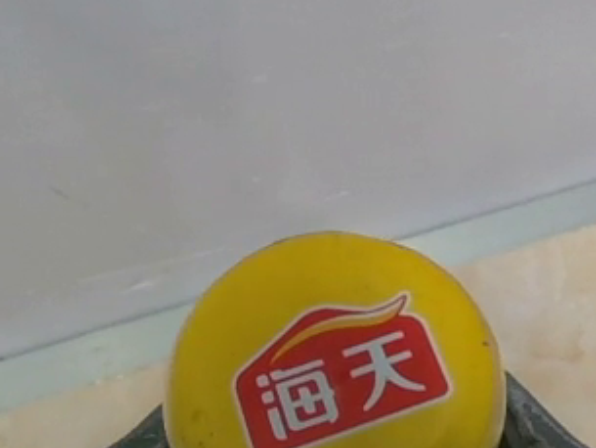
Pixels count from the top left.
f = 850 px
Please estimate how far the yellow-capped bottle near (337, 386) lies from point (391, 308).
~0.5 inches

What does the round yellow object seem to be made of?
It seems to be made of plastic or painted metal.

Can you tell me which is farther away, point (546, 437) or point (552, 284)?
Point (552, 284) is farther.

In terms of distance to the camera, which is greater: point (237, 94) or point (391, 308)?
Probably point (237, 94).

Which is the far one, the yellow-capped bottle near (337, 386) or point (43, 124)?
It would be point (43, 124).

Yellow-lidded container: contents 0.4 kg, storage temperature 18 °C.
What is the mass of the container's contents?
0.4 kg

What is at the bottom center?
A yellow lid with a red logo

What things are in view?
A round yellow lid with a red and white logo, a beige surface, and a plain pale grey panel behind it.

